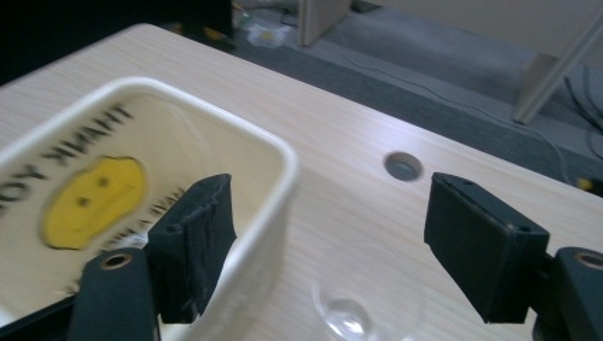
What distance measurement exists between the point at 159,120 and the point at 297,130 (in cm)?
20.8

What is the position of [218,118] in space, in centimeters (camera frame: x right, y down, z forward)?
(-5.7, -3.6, 21.3)

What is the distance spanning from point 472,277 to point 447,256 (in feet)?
0.037

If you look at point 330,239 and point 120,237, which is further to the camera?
point 330,239

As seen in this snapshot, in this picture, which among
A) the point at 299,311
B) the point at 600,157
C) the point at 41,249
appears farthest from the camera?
the point at 600,157

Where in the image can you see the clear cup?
(353,313)

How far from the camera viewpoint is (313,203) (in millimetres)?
348

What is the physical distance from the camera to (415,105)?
1.492 meters

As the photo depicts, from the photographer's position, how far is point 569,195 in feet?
1.236

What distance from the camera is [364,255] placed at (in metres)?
0.311

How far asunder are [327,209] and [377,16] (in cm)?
210.4

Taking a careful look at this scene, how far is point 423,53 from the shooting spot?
1807 mm

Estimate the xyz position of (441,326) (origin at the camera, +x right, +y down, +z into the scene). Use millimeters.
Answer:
(125, 138, 272)

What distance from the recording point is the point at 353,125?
435 millimetres

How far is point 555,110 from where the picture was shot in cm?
154.9

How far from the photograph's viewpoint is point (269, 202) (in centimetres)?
17.0

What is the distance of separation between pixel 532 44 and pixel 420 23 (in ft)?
3.001

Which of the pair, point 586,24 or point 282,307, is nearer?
point 282,307
